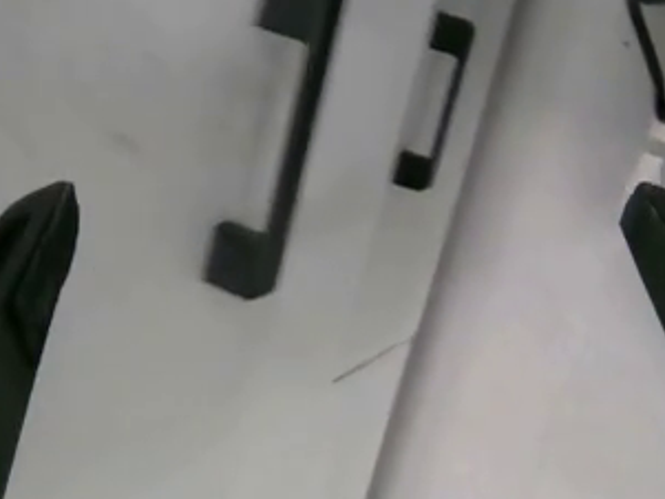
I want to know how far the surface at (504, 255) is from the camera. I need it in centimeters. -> 62.9cm
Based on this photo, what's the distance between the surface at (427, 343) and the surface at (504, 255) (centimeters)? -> 11.2cm
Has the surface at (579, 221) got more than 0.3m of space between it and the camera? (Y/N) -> Y
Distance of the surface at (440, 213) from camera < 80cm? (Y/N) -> Y
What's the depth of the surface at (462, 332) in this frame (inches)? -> 25.9in
